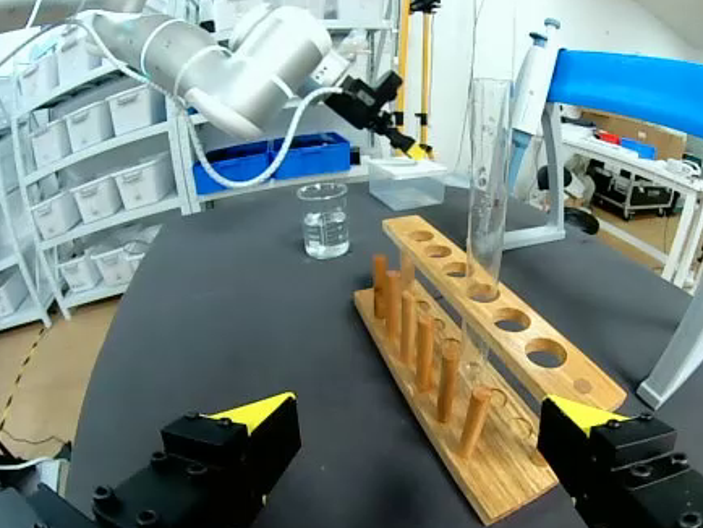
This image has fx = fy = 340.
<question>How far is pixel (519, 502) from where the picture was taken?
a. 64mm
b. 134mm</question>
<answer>b</answer>
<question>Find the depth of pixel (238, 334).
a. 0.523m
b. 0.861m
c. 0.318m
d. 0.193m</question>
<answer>c</answer>
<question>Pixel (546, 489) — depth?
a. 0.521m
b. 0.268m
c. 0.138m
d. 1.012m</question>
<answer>c</answer>
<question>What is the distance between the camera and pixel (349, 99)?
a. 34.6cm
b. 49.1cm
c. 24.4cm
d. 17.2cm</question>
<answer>b</answer>
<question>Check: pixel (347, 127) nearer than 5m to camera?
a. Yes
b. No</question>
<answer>a</answer>
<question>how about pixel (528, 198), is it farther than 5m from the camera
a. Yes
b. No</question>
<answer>b</answer>
